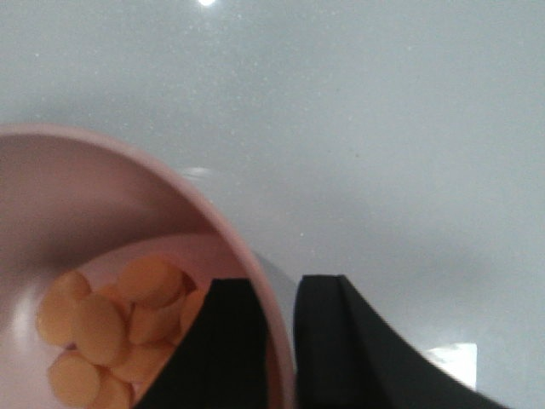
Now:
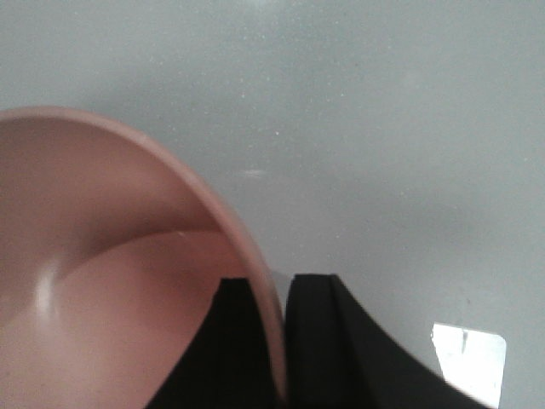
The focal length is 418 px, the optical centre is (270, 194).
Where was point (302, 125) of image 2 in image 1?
[290, 225]
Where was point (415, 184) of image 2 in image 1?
[444, 299]
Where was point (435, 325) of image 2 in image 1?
out of view
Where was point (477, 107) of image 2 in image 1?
[513, 197]
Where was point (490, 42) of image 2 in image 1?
[523, 111]
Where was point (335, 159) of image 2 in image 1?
[336, 270]
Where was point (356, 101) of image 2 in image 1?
[357, 192]
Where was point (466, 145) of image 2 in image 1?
[503, 246]
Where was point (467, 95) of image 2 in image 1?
[499, 180]
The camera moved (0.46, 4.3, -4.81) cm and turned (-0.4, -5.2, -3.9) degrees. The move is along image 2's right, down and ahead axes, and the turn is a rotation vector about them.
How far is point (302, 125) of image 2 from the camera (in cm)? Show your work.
In image 1: (290, 225)
Lens distortion: small
Without the rotation = (290, 225) rotated by (0.4, 5.2, 3.9) degrees = (326, 225)
Disparity in y = 225 − 125 = 100 px
Pixels from centre = 225 − 194 = 31 px
Depth = (focal length × move down − pixels from centre × move ahead) ÷ disparity = (418 × 4.3 − 31 × (-4.81)) ÷ 100 = (1797.4 − (-149.11)) ÷ 100 = 1946.51 ÷ 100 = 19.5 cm
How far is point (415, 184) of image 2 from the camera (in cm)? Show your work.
In image 1: (444, 299)
Lens distortion: small
Without the rotation = (444, 299) rotated by (0.4, 5.2, 3.9) degrees = (482, 314)
Disparity in y = 314 − 184 = 130 px
Pixels from centre = 314 − 194 = 120 px
Depth = (focal length × move down − pixels from centre × move ahead) ÷ disparity = (418 × 4.3 − 120 × (-4.81)) ÷ 130 = (1797.4 − (-577.2)) ÷ 130 = 2374.6 ÷ 130 = 18.3 cm
